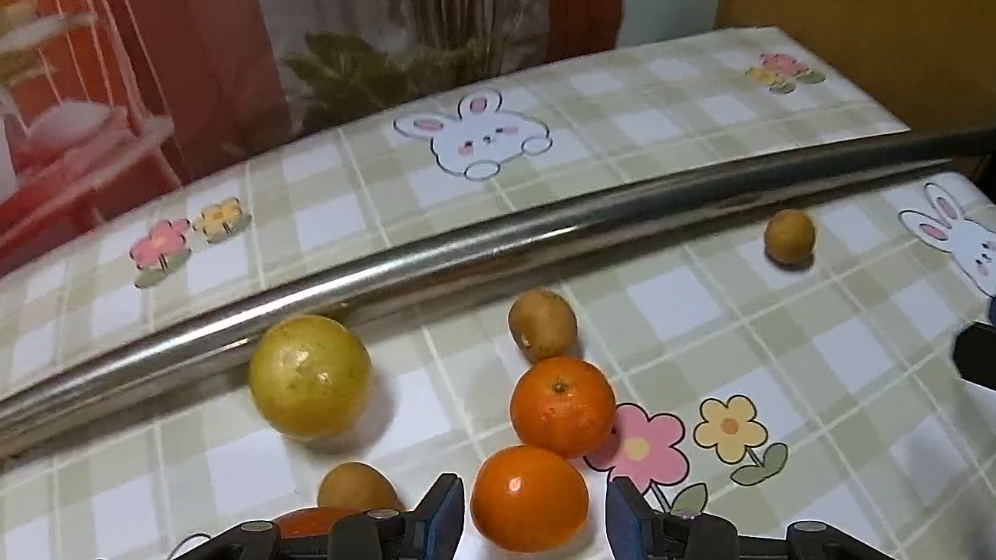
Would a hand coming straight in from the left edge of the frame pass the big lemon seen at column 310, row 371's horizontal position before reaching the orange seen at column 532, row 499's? yes
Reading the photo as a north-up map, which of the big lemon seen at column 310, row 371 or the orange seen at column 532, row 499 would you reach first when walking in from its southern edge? the orange
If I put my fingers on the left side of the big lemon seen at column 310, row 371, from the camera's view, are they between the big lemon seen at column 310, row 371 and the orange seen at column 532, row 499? no
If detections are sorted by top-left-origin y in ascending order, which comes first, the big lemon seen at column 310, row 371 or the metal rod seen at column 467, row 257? the metal rod
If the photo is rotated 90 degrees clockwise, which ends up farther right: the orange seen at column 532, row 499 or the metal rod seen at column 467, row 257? the metal rod
